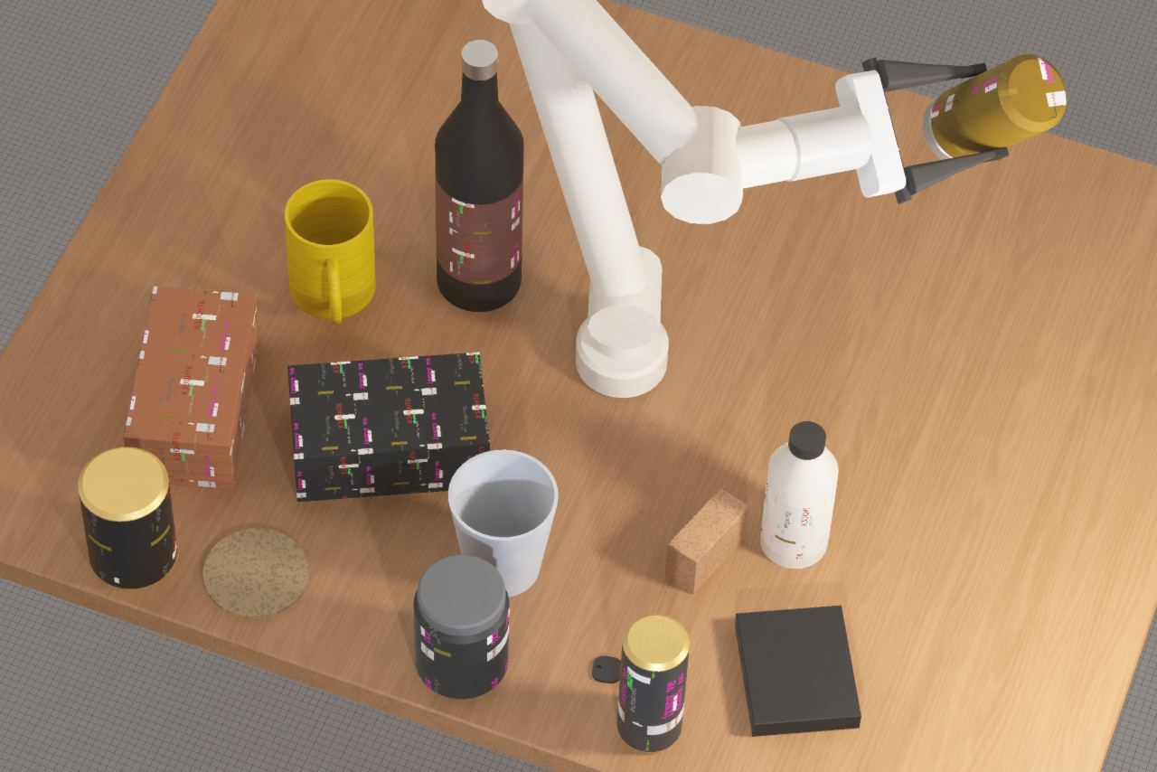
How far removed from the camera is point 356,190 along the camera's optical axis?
3.056 metres

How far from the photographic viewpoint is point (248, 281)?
312.1cm

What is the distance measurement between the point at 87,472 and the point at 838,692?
0.640 metres

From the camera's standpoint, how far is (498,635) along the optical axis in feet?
9.225

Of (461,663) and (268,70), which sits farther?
(268,70)

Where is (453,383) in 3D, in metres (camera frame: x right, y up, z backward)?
(-0.107, 0.002, -2.979)

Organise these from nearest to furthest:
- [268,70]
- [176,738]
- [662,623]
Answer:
[662,623]
[268,70]
[176,738]

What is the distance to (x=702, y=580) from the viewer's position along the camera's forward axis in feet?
9.631

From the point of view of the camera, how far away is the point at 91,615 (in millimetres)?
3791

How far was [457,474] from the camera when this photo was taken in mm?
2874

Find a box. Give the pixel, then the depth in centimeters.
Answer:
(707, 541), 290.9 centimeters

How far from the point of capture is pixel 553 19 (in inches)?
104.49

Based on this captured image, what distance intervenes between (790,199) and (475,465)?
1.564 feet

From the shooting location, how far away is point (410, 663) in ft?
9.477

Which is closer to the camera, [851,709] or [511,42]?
[851,709]

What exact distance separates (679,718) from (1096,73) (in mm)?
1705

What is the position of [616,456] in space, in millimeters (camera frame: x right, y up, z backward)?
(33, -61, -3018)

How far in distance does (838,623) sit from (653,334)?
11.74 inches
